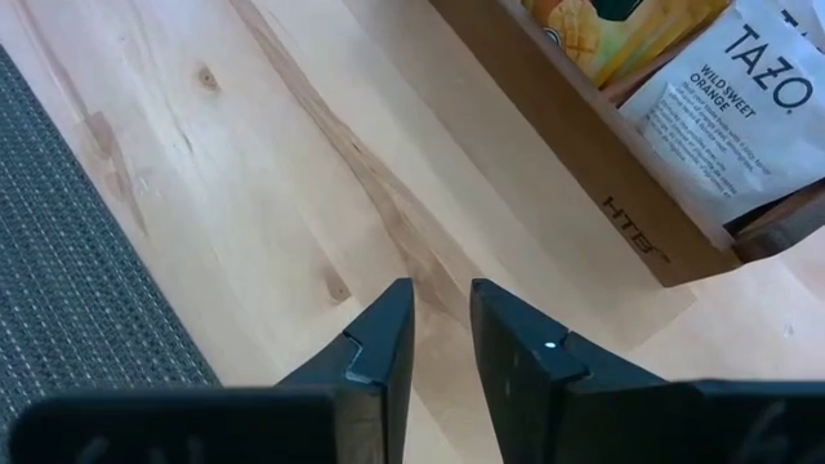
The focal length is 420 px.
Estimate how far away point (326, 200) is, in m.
0.219
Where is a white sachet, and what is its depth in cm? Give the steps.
Position in the image: (722, 110)
Opposite edges: (690, 44), (793, 191)
Apparent size = √((793 - 690)² + (191 - 44)²) = 179 px
Physical size ≈ 6.5 cm
Distance from the camera = focal length · physical size / apparent size = 420 · 6.5 / 179 = 15.3 cm
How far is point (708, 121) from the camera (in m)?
0.159
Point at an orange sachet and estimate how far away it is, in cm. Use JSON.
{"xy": [594, 31], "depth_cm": 17.5}
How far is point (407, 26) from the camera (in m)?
0.246
